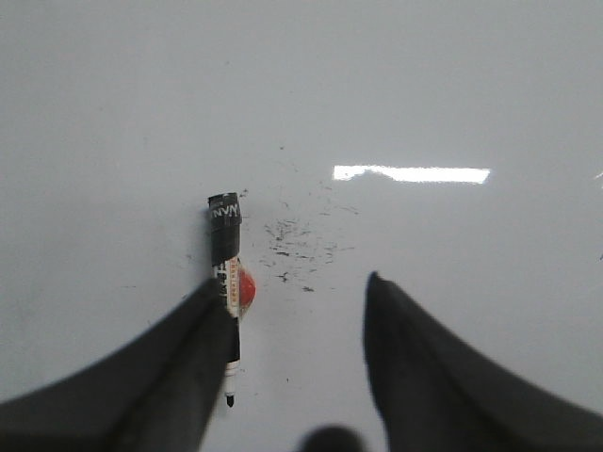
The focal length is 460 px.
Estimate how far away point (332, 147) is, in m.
0.323
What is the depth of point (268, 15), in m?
0.320
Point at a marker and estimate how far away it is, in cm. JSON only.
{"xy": [224, 211], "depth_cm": 29.4}
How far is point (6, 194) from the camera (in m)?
0.321
